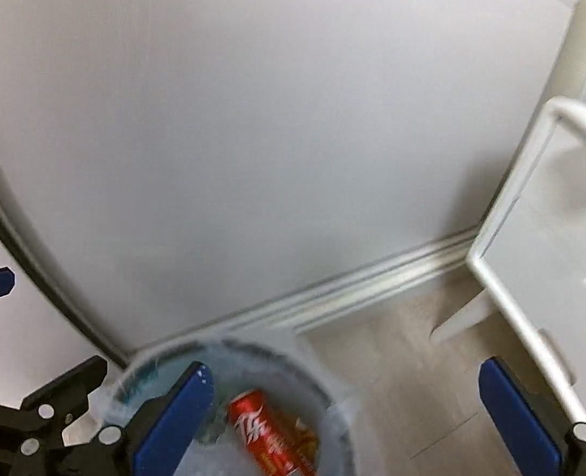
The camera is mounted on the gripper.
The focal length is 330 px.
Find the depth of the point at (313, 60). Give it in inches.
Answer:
11.2
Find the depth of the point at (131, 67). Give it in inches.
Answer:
8.8
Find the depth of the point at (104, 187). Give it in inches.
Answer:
11.4
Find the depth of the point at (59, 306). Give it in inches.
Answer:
13.1
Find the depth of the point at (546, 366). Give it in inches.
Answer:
11.9
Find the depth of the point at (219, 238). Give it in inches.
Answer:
16.0
